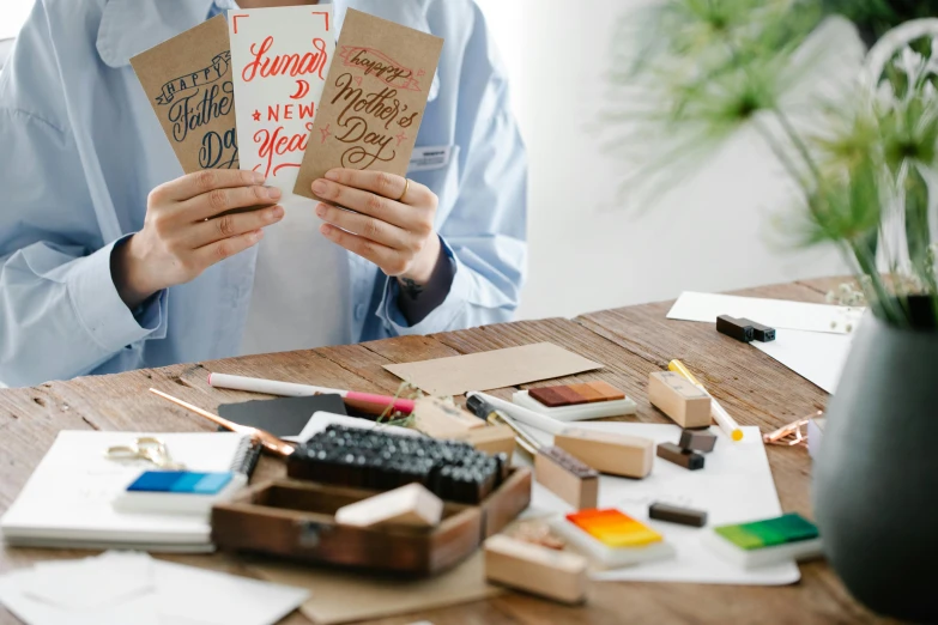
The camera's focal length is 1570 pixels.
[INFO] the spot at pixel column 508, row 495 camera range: 1060 millimetres
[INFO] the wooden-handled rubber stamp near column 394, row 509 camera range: 987 millimetres
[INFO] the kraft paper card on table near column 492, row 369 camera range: 1356 millimetres
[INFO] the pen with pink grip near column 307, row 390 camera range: 1291 millimetres
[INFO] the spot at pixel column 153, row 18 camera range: 1626 millimetres
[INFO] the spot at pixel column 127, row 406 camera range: 1260 millimetres
